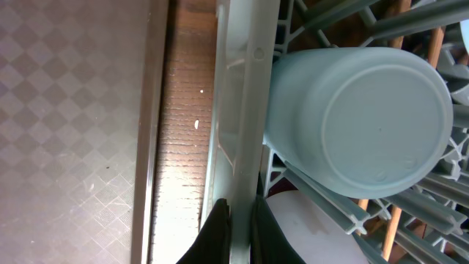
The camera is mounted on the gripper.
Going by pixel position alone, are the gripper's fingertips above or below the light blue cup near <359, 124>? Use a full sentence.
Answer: The gripper's fingertips appear below the light blue cup near <359, 124> in the photo.
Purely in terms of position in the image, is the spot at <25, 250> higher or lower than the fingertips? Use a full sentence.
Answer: The spot at <25, 250> is lower in the image.
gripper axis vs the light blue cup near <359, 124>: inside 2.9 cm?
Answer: nope
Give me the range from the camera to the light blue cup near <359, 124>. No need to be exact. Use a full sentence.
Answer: The camera is separated from the light blue cup near <359, 124> by 8 cm.
